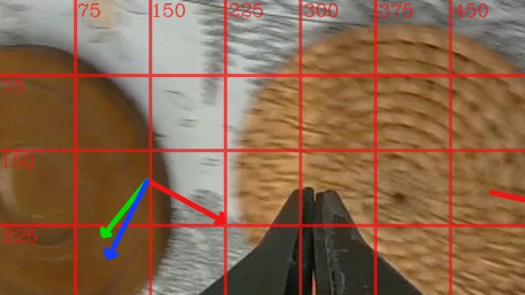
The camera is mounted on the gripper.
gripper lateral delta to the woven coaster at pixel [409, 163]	28 mm to the right
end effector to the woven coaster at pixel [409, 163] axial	33 mm
